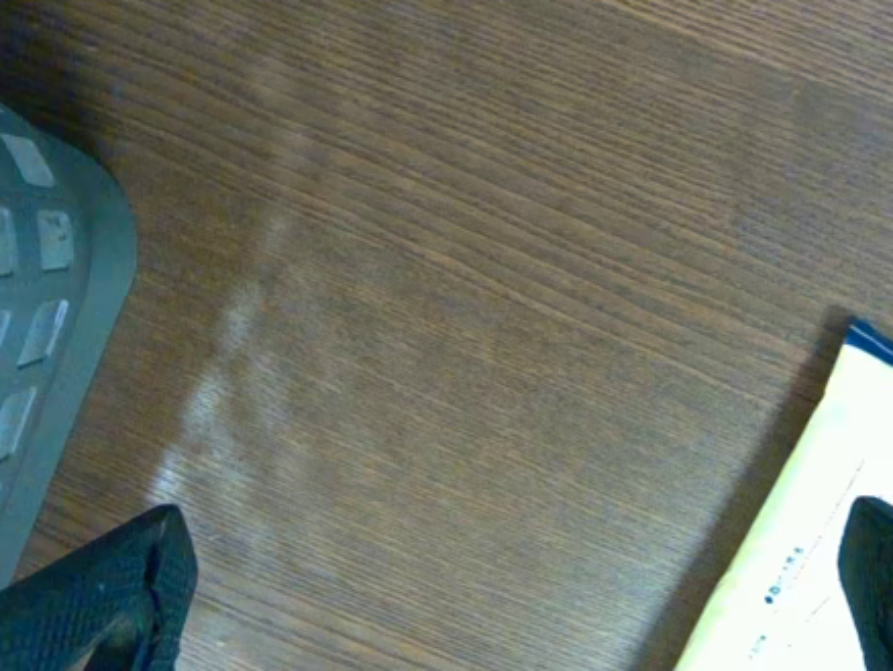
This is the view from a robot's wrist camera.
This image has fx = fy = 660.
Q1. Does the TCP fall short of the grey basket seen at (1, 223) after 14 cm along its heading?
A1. No.

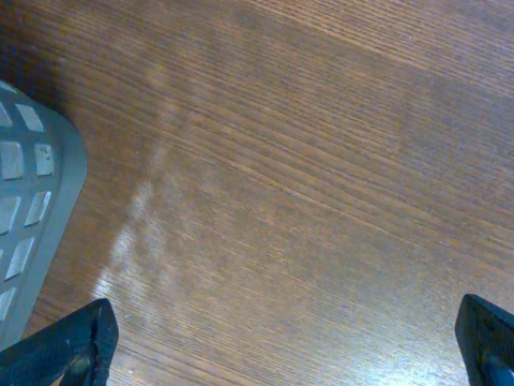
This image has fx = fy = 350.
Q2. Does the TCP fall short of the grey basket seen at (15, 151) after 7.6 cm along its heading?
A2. Yes.

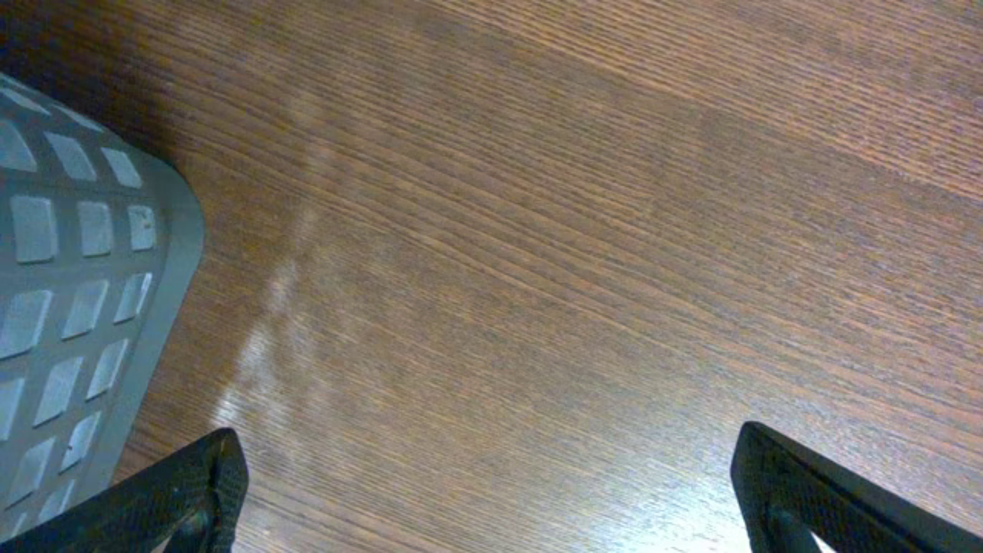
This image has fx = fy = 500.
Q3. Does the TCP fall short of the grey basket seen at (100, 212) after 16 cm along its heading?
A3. No.

